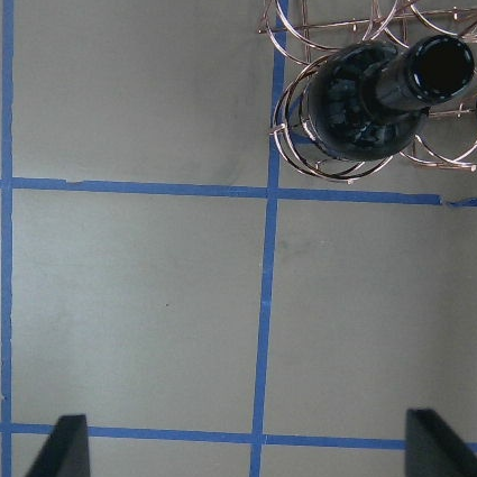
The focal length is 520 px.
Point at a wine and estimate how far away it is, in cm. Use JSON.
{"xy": [373, 93], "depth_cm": 27.3}
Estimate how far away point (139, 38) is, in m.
0.46
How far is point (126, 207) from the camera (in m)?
0.48
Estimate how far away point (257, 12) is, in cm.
45.8
